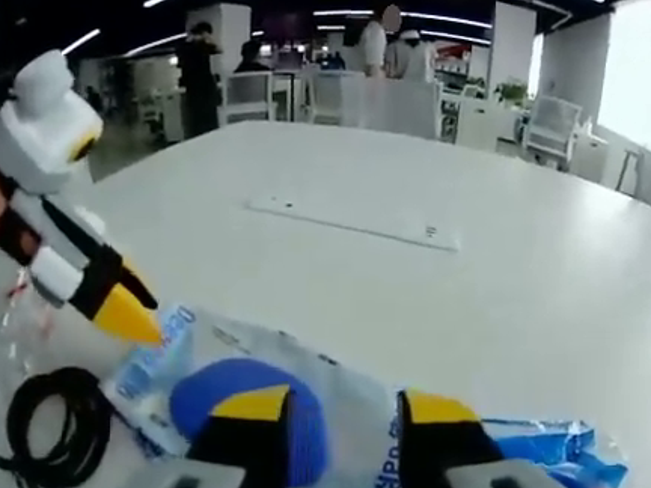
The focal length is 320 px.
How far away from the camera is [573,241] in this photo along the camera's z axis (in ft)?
1.255

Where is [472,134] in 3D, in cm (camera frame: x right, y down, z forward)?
(132.8, -101.1, 254.9)

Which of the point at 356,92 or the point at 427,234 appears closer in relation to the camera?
the point at 427,234

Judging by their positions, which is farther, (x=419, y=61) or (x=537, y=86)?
(x=537, y=86)

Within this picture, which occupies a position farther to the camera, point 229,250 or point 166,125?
point 166,125

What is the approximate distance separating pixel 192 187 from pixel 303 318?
37.7 cm

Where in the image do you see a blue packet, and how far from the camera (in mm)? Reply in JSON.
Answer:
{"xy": [531, 448], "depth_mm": 140}

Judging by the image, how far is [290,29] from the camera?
2923 millimetres

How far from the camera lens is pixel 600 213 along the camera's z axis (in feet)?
1.618

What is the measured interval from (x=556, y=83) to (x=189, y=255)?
575.0cm

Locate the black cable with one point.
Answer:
(64,430)

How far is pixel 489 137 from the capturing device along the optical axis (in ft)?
8.268

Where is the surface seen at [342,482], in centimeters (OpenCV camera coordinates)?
(0.8, 12.8, 13.5)

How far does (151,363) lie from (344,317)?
16.3 centimetres

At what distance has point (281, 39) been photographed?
300.5 cm

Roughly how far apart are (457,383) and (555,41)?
6205mm

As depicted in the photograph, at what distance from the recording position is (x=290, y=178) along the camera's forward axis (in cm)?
54.8

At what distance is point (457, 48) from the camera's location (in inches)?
170.16

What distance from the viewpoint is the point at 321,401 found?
178 mm
